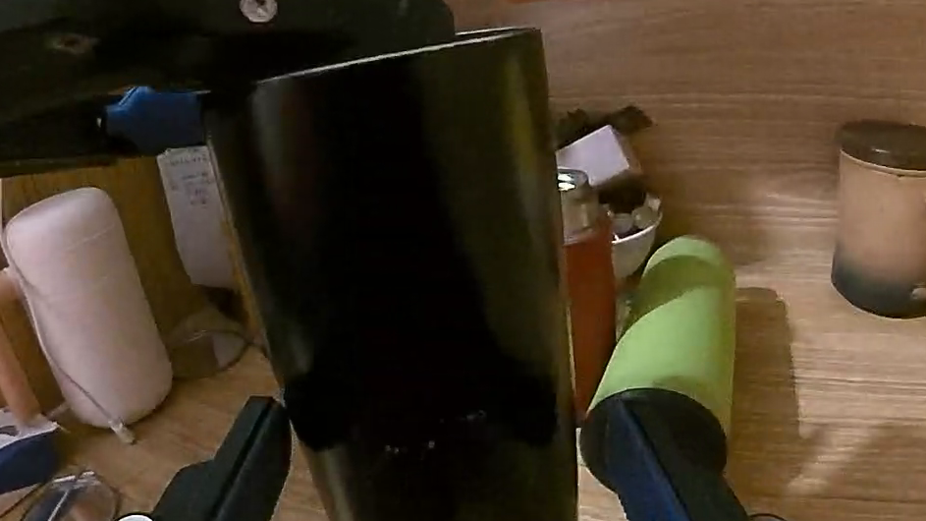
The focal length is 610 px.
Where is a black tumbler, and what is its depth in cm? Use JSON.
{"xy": [391, 190], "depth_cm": 8.4}
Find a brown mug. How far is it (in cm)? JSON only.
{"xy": [903, 230], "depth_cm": 29.7}
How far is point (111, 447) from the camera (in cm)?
34.2
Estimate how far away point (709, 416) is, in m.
0.218
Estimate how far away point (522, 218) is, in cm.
9.3
